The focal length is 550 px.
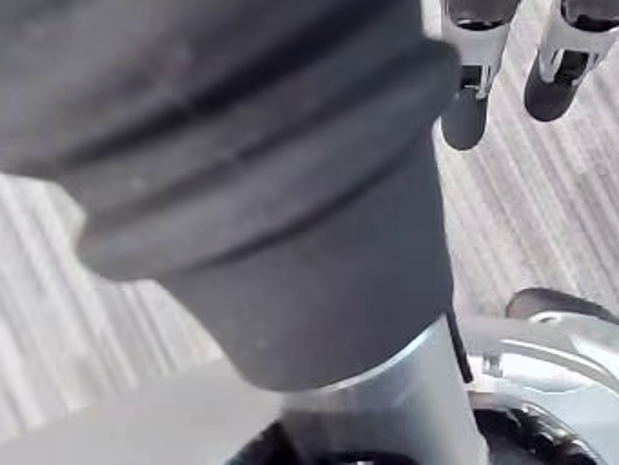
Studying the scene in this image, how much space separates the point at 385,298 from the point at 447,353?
0.049 ft

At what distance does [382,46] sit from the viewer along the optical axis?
5.0cm

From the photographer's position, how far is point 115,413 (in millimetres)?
94

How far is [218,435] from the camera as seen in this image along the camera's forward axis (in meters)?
0.071

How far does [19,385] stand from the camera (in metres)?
0.846

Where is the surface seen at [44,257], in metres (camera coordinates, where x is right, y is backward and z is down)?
(-0.360, -0.823, 0.037)

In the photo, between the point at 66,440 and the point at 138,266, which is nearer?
the point at 138,266

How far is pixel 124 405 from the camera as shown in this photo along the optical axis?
0.097 meters

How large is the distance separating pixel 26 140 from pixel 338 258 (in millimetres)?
28

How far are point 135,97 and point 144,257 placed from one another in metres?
0.015

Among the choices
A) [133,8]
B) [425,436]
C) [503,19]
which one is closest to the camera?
[133,8]

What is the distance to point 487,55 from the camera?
0.143 metres

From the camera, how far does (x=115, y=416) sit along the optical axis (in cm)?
9.3

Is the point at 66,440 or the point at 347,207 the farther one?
the point at 66,440

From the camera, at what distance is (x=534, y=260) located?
1.801 ft

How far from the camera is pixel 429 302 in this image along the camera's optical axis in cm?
6.1

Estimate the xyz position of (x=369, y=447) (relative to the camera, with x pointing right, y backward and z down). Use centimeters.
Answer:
(0.7, -6.6, 2.7)

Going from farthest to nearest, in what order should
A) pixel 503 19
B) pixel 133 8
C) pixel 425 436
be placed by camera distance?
1. pixel 503 19
2. pixel 425 436
3. pixel 133 8

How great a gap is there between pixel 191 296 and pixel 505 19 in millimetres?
109

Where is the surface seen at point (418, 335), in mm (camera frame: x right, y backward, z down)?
(13, -62, 12)

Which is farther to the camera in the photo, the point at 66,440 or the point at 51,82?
the point at 66,440
